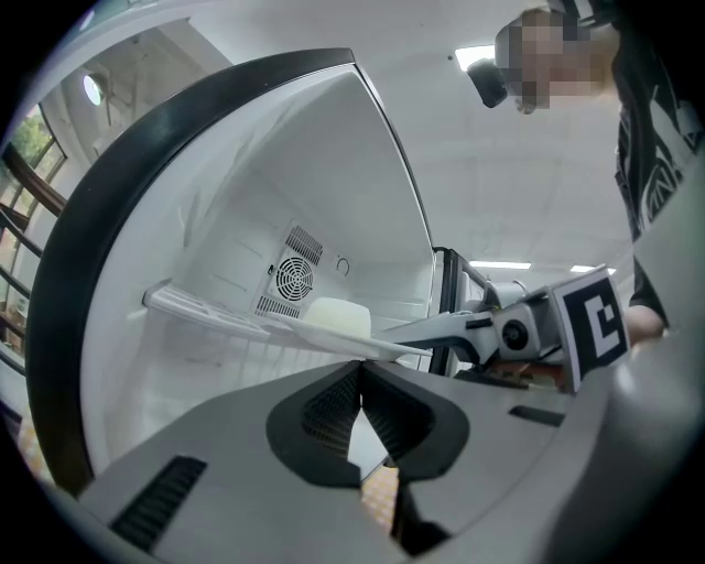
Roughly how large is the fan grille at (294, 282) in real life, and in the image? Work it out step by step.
Actual size ≈ 8.2 cm
Edges: (294, 257), (294, 301)
Size in pixels = 301 − 257 = 44 px
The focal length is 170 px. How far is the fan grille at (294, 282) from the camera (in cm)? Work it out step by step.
Depth = focal length × actual size / size in pixels = 170 × 8.2 / 44 = 31.7 cm
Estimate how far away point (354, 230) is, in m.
0.34
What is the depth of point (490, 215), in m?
2.45
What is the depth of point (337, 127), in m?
0.15
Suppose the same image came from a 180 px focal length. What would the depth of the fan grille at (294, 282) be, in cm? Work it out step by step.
Depth = focal length × actual size / size in pixels = 180 × 8.2 / 44 = 33.5 cm
